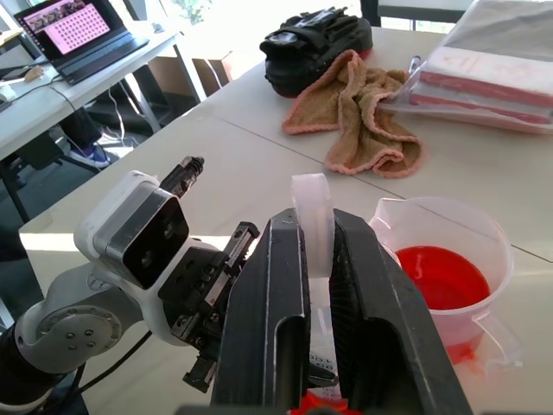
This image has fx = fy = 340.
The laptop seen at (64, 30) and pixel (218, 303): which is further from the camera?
the laptop seen at (64, 30)
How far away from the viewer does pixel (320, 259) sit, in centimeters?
approx. 8.4 cm
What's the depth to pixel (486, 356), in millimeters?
approx. 265 mm
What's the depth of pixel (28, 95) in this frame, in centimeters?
approx. 120.1 cm
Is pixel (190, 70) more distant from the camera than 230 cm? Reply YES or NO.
NO
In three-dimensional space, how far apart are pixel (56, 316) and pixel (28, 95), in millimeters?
approx. 1305 mm
